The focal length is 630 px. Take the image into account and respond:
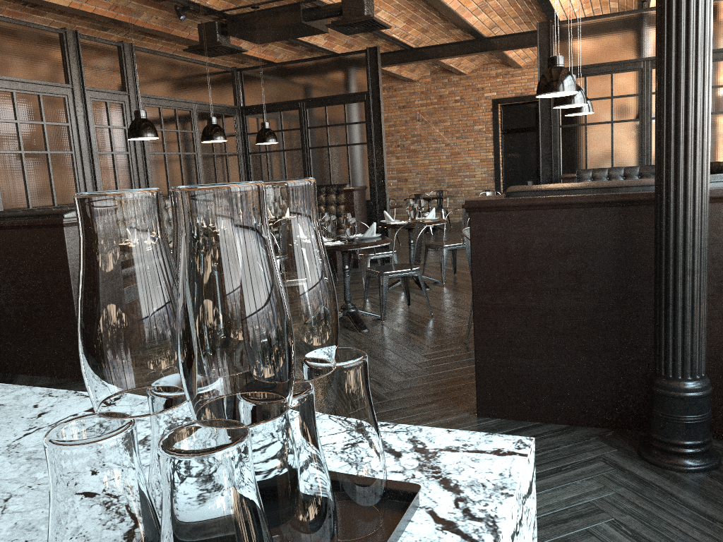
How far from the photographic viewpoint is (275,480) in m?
0.61

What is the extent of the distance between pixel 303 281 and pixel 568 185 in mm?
2804

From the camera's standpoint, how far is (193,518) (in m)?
0.50

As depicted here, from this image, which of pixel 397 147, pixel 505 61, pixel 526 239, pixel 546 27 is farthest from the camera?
pixel 397 147

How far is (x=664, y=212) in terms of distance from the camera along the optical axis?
2568 millimetres

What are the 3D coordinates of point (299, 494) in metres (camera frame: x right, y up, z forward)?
(-0.06, -0.22, 0.61)

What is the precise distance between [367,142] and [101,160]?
12.0 ft

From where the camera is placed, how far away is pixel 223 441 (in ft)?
1.68

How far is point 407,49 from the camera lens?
1104 cm

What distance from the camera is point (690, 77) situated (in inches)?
95.6

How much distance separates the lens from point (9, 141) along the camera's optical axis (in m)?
6.19

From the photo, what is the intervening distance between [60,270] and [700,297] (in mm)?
3931

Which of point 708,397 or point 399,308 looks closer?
point 708,397

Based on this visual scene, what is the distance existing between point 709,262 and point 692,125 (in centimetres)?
68

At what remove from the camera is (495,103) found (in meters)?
14.6

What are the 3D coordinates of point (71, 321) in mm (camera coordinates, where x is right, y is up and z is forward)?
(-2041, -355, 4409)

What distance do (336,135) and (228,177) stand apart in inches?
70.0

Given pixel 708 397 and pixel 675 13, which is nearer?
pixel 675 13

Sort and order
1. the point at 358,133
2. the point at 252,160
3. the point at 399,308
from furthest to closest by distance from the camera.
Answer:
the point at 252,160 → the point at 358,133 → the point at 399,308

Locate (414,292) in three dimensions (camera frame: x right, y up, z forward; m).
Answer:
(0.59, -0.24, 6.89)

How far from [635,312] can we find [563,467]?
81cm

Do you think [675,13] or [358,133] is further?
[358,133]

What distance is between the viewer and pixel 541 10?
923 centimetres
